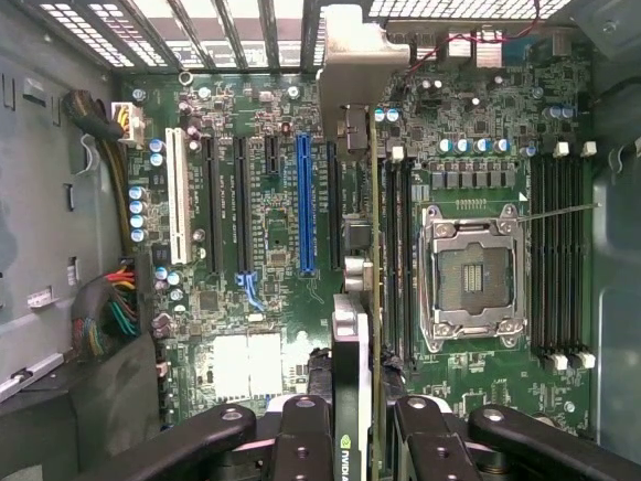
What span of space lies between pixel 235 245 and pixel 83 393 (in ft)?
0.430

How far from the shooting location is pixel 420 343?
0.304 metres

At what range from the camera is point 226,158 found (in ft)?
0.949

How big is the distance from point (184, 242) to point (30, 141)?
0.103 meters

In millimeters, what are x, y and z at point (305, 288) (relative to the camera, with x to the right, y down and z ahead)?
(-10, 33, 298)

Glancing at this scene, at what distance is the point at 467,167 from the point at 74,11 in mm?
242

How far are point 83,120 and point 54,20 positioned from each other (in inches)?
1.81

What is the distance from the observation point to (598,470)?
0.258 feet

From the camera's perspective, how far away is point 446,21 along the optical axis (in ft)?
0.845

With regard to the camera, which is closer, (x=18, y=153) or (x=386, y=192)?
(x=18, y=153)

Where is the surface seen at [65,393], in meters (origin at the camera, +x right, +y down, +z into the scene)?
(-0.103, 0.062, 0.176)

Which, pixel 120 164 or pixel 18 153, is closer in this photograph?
pixel 18 153

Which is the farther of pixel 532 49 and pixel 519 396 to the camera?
pixel 519 396

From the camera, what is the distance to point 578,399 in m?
0.315

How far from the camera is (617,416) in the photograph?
29.1cm

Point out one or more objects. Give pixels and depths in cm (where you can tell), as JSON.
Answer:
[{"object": "gpu", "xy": [355, 299]}, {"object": "CPU socket", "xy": [471, 277], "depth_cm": 30.1}, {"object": "motherboard", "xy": [268, 244], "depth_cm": 29.4}]

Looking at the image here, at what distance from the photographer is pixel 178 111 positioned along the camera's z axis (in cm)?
28.5

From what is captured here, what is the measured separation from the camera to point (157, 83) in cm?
28.4
